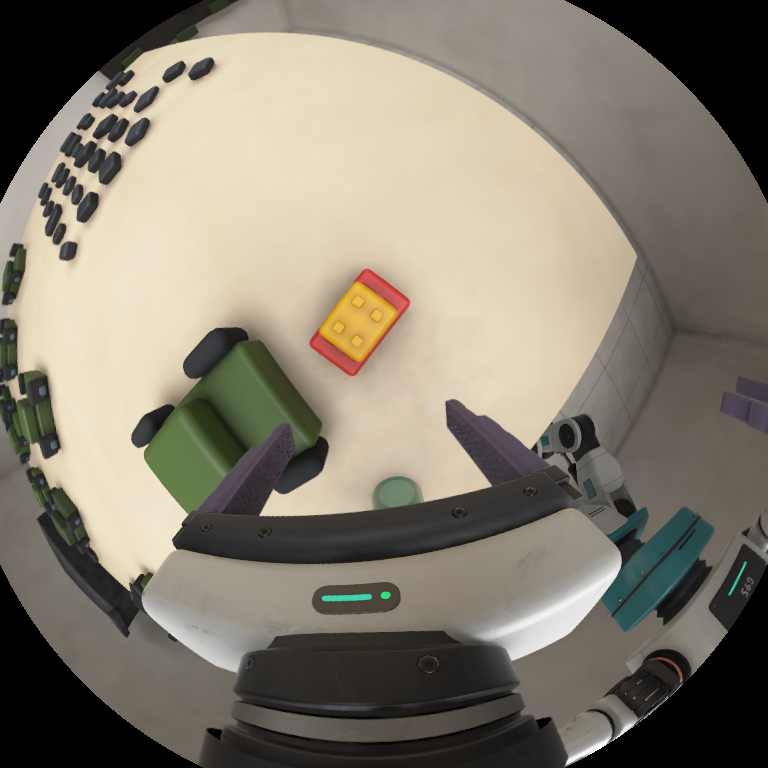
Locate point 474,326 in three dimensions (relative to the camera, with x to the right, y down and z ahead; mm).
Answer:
(106, -67, 282)

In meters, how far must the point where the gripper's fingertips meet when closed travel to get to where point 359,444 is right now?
0.109

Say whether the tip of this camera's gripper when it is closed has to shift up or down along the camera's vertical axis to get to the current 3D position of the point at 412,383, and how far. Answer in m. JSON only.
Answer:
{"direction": "up", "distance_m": 0.035}

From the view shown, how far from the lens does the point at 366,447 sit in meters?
0.307

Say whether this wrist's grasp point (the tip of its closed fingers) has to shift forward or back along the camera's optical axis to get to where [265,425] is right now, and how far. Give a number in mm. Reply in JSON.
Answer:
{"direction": "forward", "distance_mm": 26}

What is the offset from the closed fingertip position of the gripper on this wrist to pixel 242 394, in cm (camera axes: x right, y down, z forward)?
(-12.6, -2.4, 1.8)

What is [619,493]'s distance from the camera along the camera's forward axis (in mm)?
500

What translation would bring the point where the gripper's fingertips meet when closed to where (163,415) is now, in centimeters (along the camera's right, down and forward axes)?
(-25.8, 0.4, 2.5)

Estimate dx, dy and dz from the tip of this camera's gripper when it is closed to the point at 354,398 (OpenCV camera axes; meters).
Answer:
(-0.021, -0.018, 0.087)

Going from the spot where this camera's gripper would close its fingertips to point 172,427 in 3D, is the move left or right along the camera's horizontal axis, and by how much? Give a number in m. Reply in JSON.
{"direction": "left", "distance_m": 0.181}

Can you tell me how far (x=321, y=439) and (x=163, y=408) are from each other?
213 mm

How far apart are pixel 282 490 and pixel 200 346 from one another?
158 millimetres

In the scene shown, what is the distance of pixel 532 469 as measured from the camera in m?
0.091

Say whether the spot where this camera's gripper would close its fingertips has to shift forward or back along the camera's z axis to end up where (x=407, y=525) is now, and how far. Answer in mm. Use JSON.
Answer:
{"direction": "back", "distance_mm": 142}

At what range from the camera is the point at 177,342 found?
0.861ft

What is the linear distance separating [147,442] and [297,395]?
21.8 centimetres

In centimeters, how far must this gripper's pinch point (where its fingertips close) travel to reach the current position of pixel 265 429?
10.9

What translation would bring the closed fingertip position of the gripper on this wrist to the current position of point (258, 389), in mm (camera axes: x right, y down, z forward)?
(-107, -29, 18)

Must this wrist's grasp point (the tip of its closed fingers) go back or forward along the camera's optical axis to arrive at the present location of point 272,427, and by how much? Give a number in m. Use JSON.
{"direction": "forward", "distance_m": 0.027}

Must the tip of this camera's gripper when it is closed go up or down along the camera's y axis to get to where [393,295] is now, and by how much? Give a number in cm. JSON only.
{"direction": "up", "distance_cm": 12.1}
